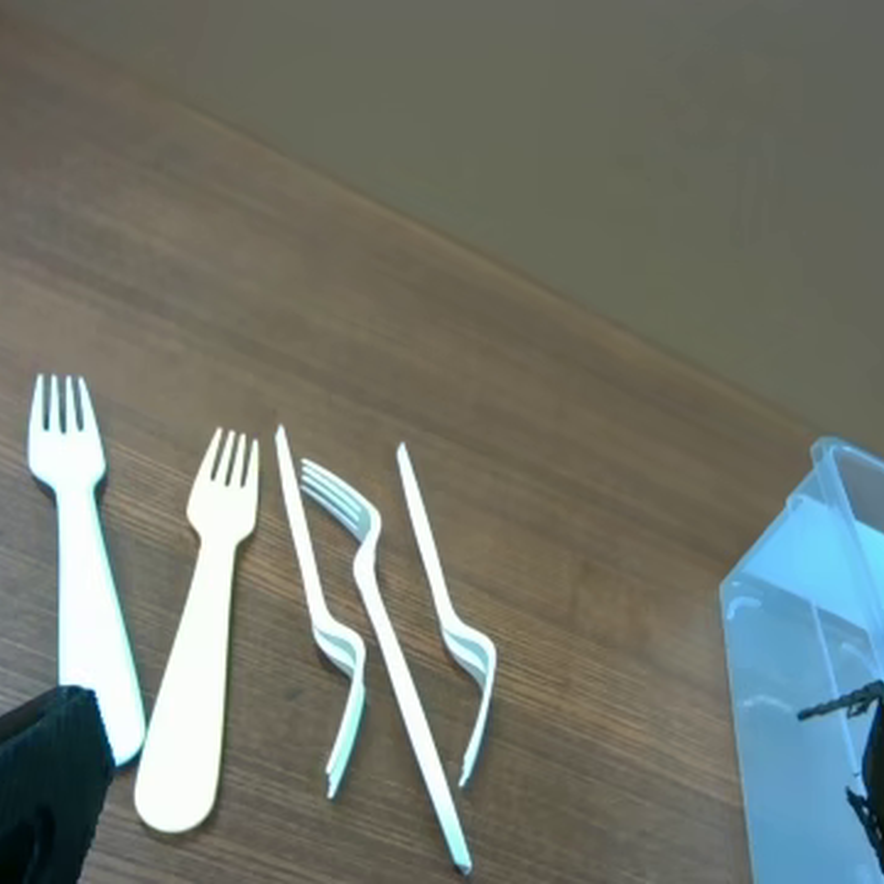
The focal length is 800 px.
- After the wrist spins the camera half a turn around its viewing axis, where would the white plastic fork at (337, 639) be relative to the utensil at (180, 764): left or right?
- left
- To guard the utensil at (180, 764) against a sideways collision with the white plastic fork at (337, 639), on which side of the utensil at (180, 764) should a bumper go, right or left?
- right
